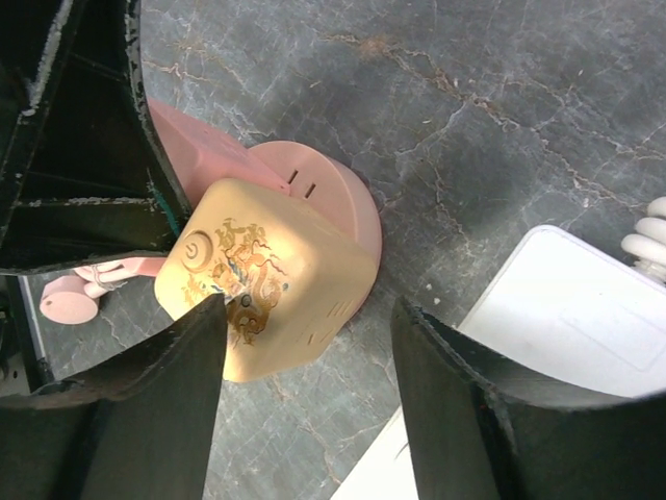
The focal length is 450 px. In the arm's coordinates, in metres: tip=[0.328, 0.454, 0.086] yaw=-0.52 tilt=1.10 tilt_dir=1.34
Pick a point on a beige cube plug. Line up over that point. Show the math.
Beige cube plug: pixel (262, 252)
Going straight down, the gripper lands at: (309, 302)
Gap right in the picture ≈ -0.011 m
Gap up in the picture ≈ 0.015 m
Picture right, in the arm's axes = (cos(yaw), sin(yaw)) = (cos(-0.52), sin(-0.52)) = (0.868, -0.497)
Picture up, in the arm's axes = (-sin(yaw), cos(yaw)) = (0.497, 0.868)
Move = gap right * picture right + gap up * picture up = -0.011 * (0.868, -0.497) + 0.015 * (0.497, 0.868) = (-0.002, 0.018) m
New position = tip + move = (0.328, 0.454) + (-0.002, 0.018) = (0.326, 0.472) m
Distance to move = sqrt((-0.002)^2 + 0.018^2) = 0.018 m
Lined up to begin with (within 0.02 m)? 0.018 < 0.02, so yes
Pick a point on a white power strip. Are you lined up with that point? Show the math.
White power strip: pixel (571, 313)
Going straight down, the gripper lands at: (309, 302)
Gap right in the picture ≈ 0.077 m
Gap up in the picture ≈ -0.003 m
Picture right, in the arm's axes = (cos(yaw), sin(yaw)) = (cos(-0.52), sin(-0.52)) = (0.868, -0.497)
Picture up, in the arm's axes = (-sin(yaw), cos(yaw)) = (0.497, 0.868)
Move = gap right * picture right + gap up * picture up = 0.077 * (0.868, -0.497) + (-0.003) * (0.497, 0.868) = (0.065, -0.041) m
New position = tip + move = (0.328, 0.454) + (0.065, -0.041) = (0.393, 0.413) m
Distance to move = sqrt(0.065^2 + (-0.041)^2) = 0.077 m
Lined up (within 0.02 m)? 0.077 >= 0.02, so no
